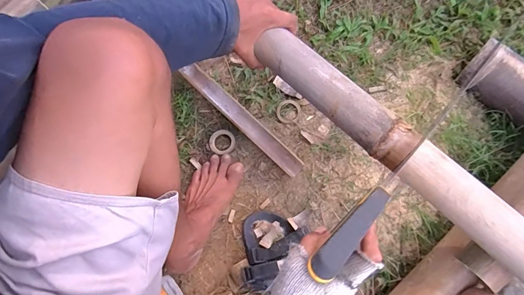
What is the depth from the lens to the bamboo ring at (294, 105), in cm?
72.5
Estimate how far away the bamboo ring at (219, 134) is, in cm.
71.6
